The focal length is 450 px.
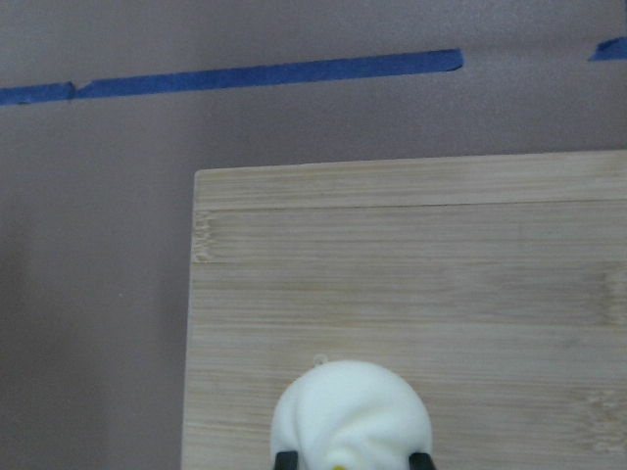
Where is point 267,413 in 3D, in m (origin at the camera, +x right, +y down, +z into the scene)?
(-0.019, 0.072, 0.182)

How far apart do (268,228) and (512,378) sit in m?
0.110

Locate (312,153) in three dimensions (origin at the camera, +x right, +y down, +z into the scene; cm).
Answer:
(-0.1, -3.7, 20.9)

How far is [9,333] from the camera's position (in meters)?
0.228

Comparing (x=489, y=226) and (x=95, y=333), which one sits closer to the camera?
(x=489, y=226)

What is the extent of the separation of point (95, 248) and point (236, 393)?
0.104 meters

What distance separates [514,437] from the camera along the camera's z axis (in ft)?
0.535

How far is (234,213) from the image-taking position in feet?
0.642

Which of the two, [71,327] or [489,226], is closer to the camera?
[489,226]

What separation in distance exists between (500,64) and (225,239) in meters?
0.142

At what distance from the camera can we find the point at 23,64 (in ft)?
0.805

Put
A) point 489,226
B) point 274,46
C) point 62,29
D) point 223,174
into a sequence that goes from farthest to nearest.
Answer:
point 62,29, point 274,46, point 223,174, point 489,226

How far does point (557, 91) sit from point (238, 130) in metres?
0.143

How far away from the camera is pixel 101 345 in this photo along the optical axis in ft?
0.713

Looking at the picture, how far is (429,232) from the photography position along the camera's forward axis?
7.04 inches

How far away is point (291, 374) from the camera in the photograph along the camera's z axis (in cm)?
18.2

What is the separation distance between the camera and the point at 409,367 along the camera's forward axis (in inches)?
6.83

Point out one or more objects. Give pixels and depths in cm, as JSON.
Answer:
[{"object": "bun", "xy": [351, 411], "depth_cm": 14.8}]
